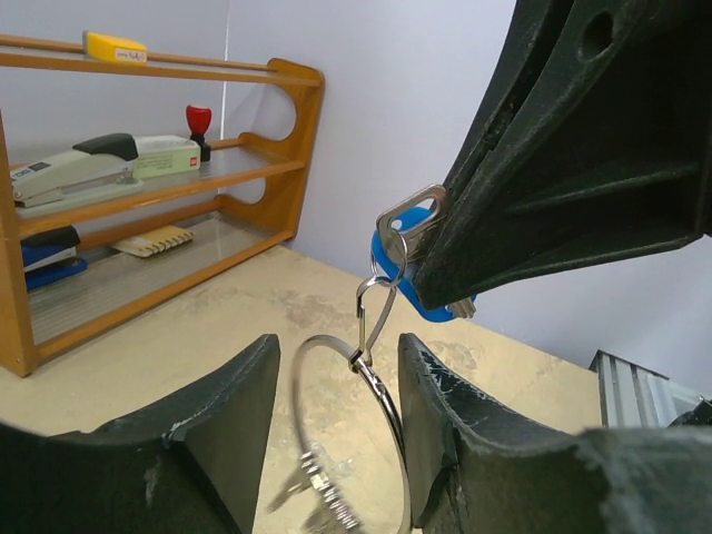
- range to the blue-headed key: 12.9 cm
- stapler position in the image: (100, 168)
